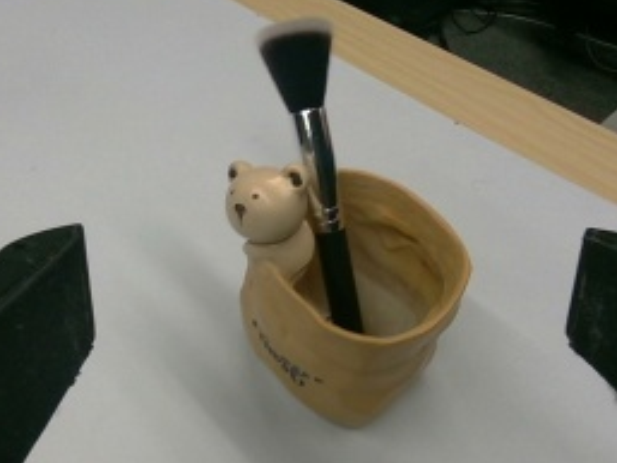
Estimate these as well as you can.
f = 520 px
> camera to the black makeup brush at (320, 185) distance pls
6.7 inches
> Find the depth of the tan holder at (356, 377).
6.9 inches
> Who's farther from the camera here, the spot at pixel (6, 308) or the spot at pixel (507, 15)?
the spot at pixel (507, 15)
